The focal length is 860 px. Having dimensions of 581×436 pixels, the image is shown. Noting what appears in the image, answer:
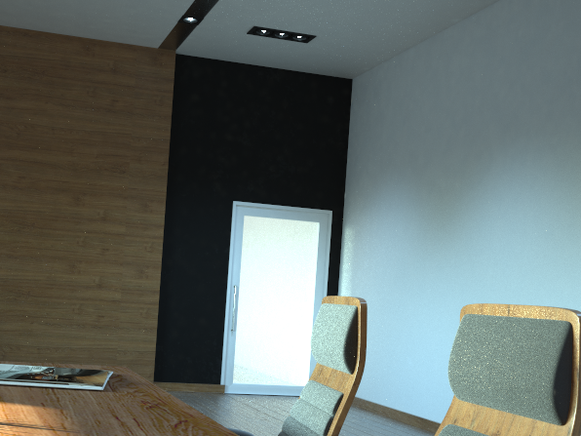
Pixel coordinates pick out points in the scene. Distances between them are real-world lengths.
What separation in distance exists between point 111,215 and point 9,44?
2031mm

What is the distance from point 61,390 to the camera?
2402mm

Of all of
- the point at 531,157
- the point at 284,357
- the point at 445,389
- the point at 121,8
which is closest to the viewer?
the point at 531,157

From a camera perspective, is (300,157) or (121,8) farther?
(300,157)

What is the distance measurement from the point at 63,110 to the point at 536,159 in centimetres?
485

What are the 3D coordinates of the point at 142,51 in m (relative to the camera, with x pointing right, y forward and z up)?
(-1.59, 9.39, 1.79)

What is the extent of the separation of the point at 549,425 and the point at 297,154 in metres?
8.54

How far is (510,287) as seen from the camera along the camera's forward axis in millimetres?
6935

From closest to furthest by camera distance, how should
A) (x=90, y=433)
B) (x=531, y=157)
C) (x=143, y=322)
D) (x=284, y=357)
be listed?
(x=90, y=433) < (x=531, y=157) < (x=143, y=322) < (x=284, y=357)

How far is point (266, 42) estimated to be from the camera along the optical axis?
29.7 ft

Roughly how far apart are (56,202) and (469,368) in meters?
7.72

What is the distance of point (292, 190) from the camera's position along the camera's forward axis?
393 inches

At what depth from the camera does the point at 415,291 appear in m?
8.36

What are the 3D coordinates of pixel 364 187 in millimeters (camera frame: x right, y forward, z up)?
(808, 9719, 327)

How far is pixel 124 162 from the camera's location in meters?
9.23

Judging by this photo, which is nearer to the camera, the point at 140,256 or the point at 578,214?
the point at 578,214

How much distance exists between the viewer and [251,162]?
32.2 ft

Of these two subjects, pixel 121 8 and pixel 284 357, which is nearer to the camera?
pixel 121 8

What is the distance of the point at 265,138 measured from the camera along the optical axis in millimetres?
9909

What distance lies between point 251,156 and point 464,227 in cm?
302

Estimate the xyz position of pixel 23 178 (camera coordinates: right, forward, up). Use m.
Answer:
(-2.76, 8.85, 0.41)

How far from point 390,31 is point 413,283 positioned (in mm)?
2408

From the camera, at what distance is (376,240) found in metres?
9.27
